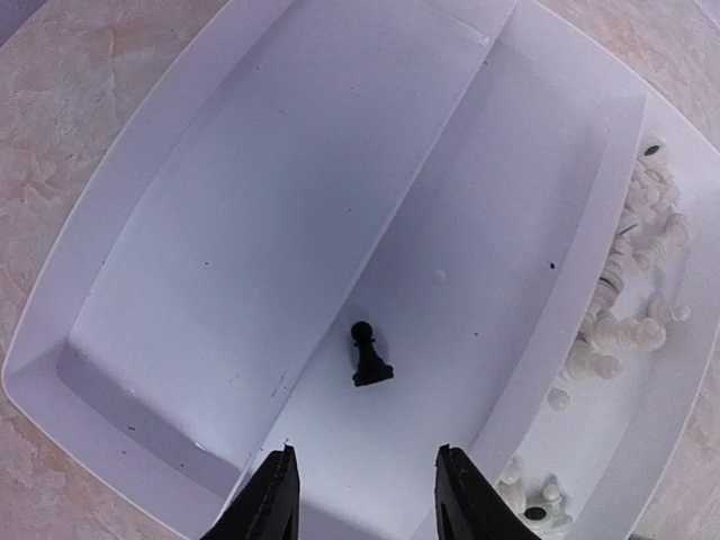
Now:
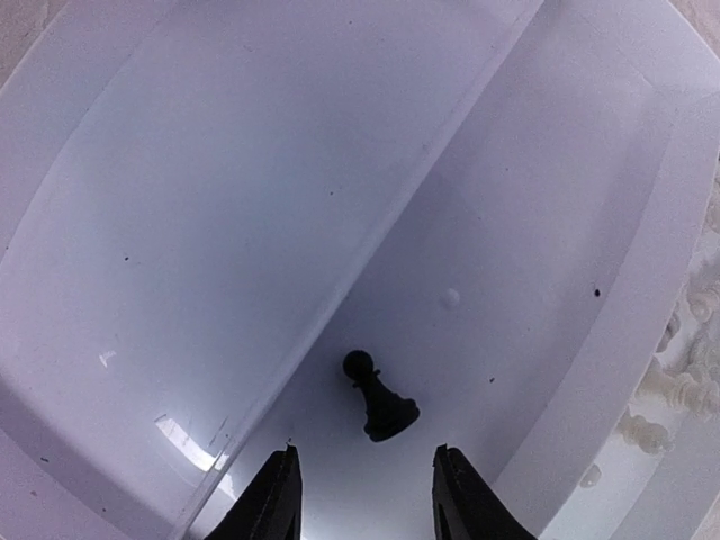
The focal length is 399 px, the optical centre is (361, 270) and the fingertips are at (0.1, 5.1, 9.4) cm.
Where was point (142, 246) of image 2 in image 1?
[216, 254]
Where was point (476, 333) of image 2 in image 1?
[460, 300]
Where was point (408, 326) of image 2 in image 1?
[407, 298]
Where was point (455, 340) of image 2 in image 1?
[443, 305]
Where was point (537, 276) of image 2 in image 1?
[504, 257]
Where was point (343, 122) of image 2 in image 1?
[352, 158]
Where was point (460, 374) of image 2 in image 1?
[449, 330]
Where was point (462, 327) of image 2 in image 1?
[449, 296]
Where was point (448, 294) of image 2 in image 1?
[436, 272]
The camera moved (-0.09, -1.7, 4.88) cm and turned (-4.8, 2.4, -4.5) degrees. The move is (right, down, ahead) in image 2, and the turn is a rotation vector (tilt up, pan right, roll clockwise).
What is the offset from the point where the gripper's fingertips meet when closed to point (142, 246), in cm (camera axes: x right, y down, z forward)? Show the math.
In image 1: (216, 254)
Lens distortion: too large to triangulate
Depth ≈ 10.2 cm
Right of the camera ≈ -6.3 cm
Down from the camera ≈ -0.7 cm
From the fingertips = (right, down, depth) - fingertips = (-6.3, -0.7, 10.2) - (0.1, 5.1, 9.4) = (-6.4, -5.8, 0.8) cm
Between the fingers? no
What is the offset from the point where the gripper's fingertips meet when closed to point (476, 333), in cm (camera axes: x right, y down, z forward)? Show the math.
In image 1: (460, 300)
Lens distortion: small
Corrected for the turn = (460, 300) rotated by (4.8, -2.4, 4.5) degrees = (441, 273)
Shift in y = 273 - 333 = -60 px
Pixels from centre = 273 - 270 = 3 px
Depth = (focal length · move down - pixels from centre · move ahead) / shift = (399 · (-1.7) - 3 · 4.88) / (-60) = (-678.3 - 14.64) / (-60) = -692.94 / (-60) = 11.5 cm
Right of the camera ≈ 3.5 cm
Down from the camera ≈ 1.9 cm
From the fingertips = (right, down, depth) - fingertips = (3.5, 1.9, 11.5) - (0.1, 5.1, 9.4) = (3.4, -3.2, 2.1) cm
Between the fingers? no
